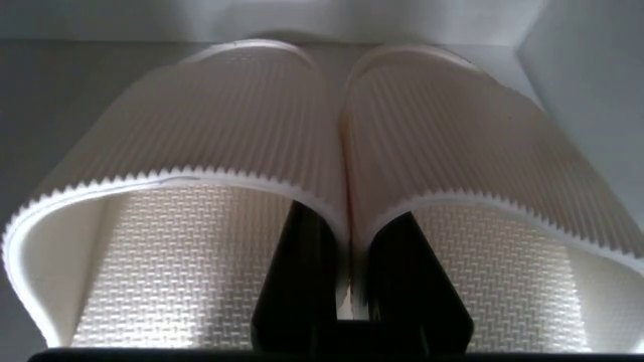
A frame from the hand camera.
sensor-to-spot at (502,34) distance - 239 millimeters
true distance the spot at (167,43) to the spot at (409,17) - 175 millimeters
the spot at (81,16) z-depth - 230 millimeters
range to the spot at (271,18) - 232 millimeters
the spot at (437,17) distance from lens - 231 millimeters
